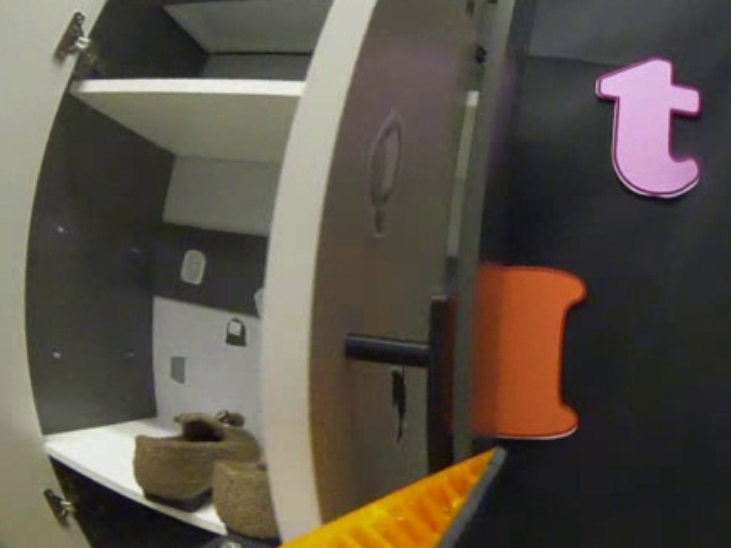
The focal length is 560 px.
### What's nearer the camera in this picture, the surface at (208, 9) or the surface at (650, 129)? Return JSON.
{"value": "surface at (208, 9)"}

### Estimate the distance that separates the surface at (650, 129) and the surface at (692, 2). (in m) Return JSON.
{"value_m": 0.362}

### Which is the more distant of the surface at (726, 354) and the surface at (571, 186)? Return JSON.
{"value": "surface at (571, 186)"}

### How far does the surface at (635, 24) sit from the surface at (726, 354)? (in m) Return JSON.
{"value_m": 0.704}

